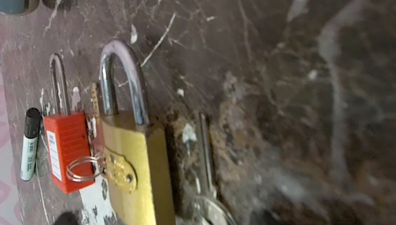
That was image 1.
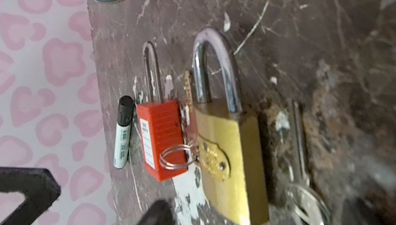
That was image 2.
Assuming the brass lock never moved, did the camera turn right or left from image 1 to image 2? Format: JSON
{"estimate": "left"}
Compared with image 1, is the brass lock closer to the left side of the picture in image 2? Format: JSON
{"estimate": "no"}
